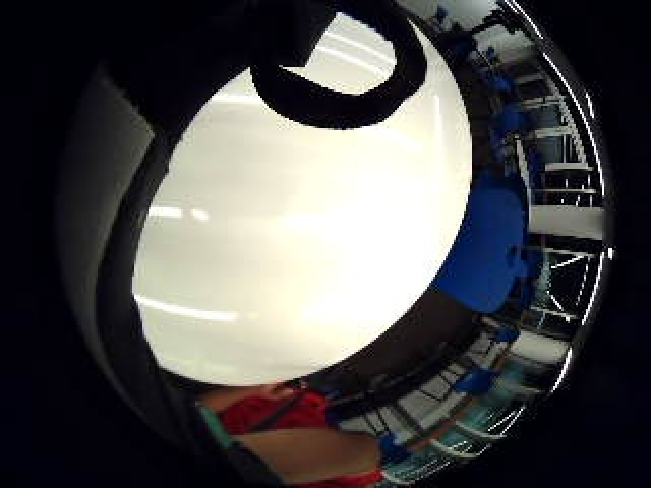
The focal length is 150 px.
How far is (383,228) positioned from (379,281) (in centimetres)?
6.2

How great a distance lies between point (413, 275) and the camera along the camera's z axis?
0.195 m

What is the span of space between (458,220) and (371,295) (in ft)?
0.745

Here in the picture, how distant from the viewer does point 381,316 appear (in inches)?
7.18

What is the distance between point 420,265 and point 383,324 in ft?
0.322

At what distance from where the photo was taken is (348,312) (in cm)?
16.0

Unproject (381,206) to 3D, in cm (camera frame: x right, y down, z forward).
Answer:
(5.4, -3.1, 15.8)

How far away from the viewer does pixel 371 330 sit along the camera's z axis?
0.593 ft

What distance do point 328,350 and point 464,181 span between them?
37.7cm

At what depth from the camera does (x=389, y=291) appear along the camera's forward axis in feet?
0.590

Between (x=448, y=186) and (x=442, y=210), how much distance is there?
0.157 feet

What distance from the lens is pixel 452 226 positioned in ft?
0.735

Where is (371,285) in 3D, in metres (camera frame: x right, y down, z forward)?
(0.046, 0.058, 0.166)

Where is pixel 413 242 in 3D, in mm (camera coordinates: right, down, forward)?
(109, 11, 186)

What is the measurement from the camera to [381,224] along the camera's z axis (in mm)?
161

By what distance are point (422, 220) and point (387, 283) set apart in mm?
96

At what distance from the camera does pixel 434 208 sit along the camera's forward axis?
19.6cm

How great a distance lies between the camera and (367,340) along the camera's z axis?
0.183 metres
